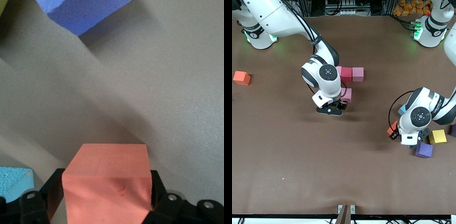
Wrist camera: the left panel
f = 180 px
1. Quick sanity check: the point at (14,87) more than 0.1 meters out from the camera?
Yep
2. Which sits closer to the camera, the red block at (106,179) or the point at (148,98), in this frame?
red block at (106,179)
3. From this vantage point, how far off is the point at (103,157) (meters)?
0.147
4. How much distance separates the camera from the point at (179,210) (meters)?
0.098
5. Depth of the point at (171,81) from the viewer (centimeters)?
15.9
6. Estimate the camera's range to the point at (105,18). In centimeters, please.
15.6
